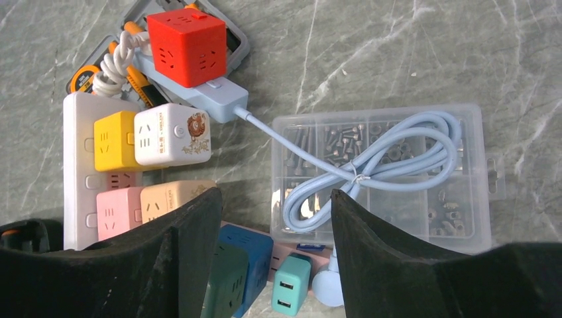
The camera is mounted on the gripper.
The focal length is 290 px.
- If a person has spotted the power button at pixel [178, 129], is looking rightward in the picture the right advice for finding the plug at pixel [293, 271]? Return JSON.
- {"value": "yes"}
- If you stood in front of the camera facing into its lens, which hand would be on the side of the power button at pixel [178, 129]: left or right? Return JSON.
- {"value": "right"}
